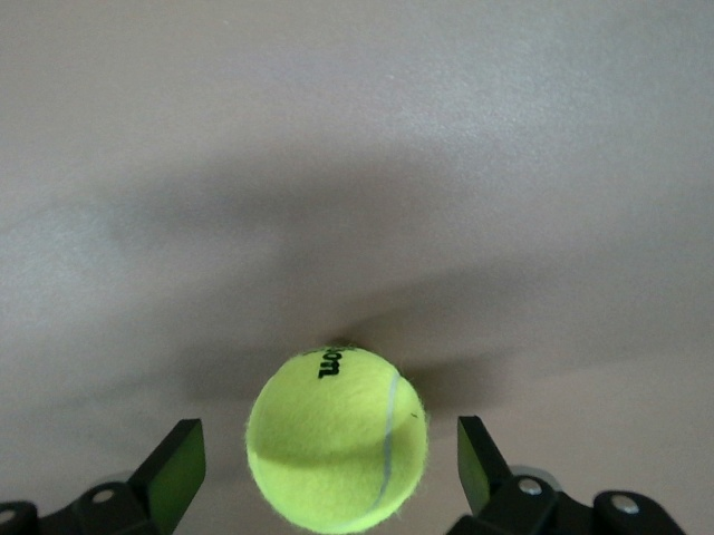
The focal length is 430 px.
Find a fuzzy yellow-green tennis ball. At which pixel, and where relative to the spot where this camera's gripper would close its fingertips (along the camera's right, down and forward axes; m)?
[337,438], offset (0.003, -0.003, -0.020)

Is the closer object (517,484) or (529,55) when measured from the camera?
(517,484)

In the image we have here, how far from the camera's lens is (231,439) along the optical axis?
0.210 metres

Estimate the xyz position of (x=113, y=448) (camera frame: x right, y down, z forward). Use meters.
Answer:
(-0.125, 0.091, 0.217)

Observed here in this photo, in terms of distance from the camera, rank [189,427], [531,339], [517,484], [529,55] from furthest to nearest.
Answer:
[531,339]
[529,55]
[189,427]
[517,484]

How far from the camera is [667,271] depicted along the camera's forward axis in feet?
0.577

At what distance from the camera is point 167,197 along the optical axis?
0.185 metres

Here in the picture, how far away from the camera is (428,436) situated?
0.202 m

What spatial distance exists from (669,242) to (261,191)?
168mm

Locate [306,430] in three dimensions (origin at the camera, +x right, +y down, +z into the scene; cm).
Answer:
(-1.8, 5.4, 14.5)

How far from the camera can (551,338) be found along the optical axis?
186 millimetres

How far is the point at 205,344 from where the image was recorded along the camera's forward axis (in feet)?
0.655

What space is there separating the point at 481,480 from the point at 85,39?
216 mm

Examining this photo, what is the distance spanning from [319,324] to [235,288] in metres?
0.041

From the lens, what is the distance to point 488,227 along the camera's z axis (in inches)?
6.98

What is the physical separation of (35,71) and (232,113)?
0.084 metres

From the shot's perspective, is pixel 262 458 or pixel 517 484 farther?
pixel 262 458

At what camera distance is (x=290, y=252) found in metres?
0.186
